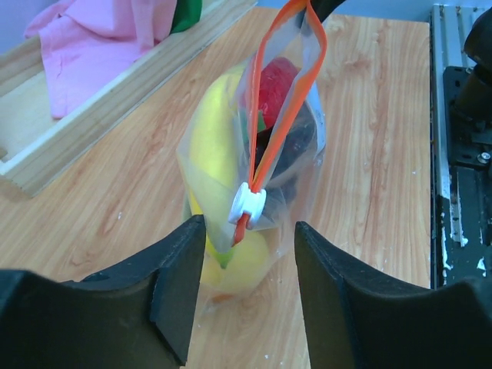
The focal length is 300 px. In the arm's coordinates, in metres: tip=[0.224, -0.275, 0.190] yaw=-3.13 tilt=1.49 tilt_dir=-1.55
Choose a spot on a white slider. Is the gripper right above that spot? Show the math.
White slider: pixel (248, 203)
Spot straight below the gripper: (249, 224)
Error right in the picture ≈ 0.002 m
Error up in the picture ≈ 0.002 m
Picture right, in the arm's axes = (cos(yaw), sin(yaw)) = (cos(-3.13), sin(-3.13)) = (-1.000, -0.012)
Picture up, in the arm's axes = (-sin(yaw), cos(yaw)) = (0.012, -1.000)
Move = error right · picture right + error up · picture up = 0.002 · (-1.000, -0.012) + 0.002 · (0.012, -1.000) = (-0.002, -0.002) m
New position = tip + move = (0.224, -0.275) + (-0.002, -0.002) = (0.222, -0.277) m
Distance to move = √((-0.002)² + (-0.002)²) = 0.003 m
Lined up (within 0.02 m)? 0.003 < 0.02, so yes
